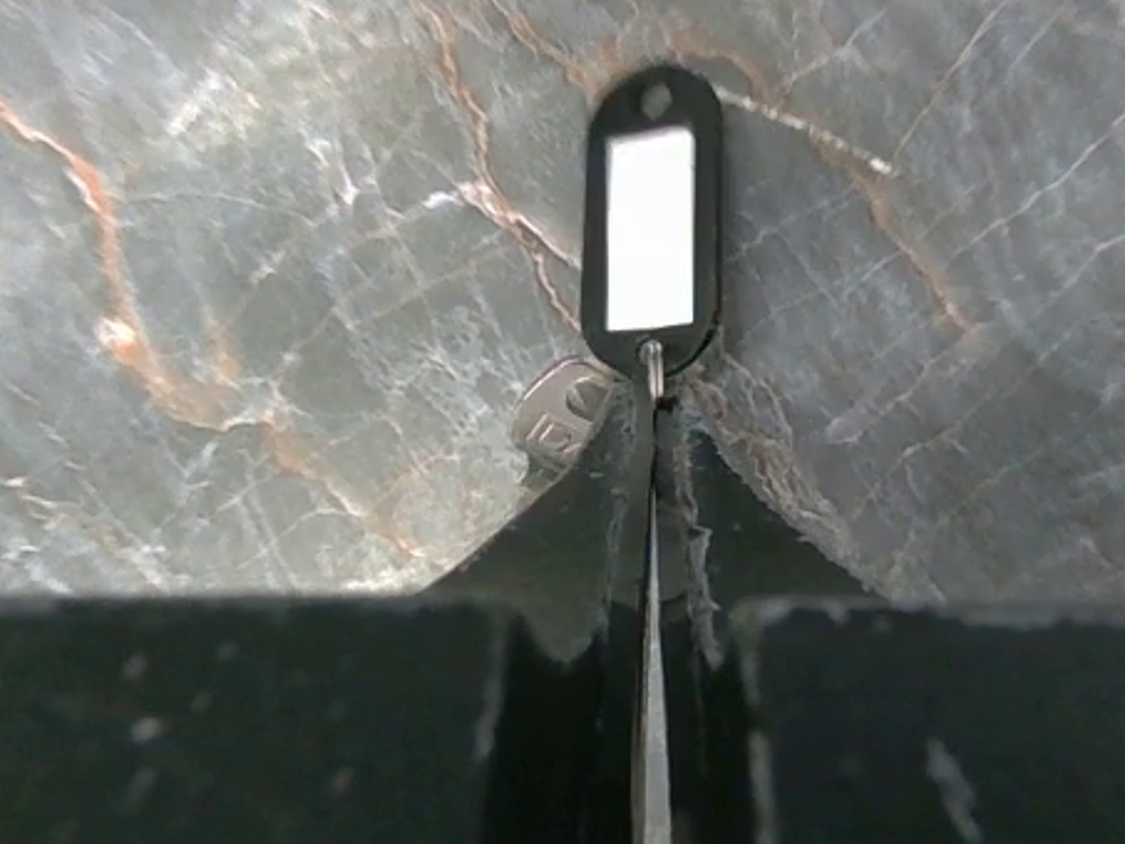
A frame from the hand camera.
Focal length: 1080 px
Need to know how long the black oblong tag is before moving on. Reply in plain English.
The longest visible dimension of the black oblong tag is 4.2 centimetres.
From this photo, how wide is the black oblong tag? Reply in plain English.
The breadth of the black oblong tag is about 2.0 centimetres.
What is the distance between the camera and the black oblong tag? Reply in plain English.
Looking through the camera, the black oblong tag is about 16.2 centimetres away.
